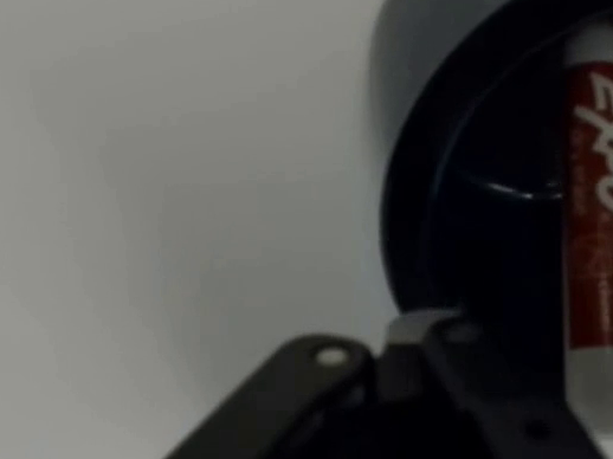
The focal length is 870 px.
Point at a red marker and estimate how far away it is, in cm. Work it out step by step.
Pixel: (600, 228)
Endpoints: (599, 59), (612, 435)
Apparent size = √((612 - 599)² + (435 - 59)²) = 376 px
Actual size ≈ 7.8 cm
Depth = focal length × actual size / apparent size = 870 × 7.8 / 376 = 18.0 cm
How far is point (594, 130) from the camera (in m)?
0.183
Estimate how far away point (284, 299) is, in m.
0.270
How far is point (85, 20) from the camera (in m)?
0.221
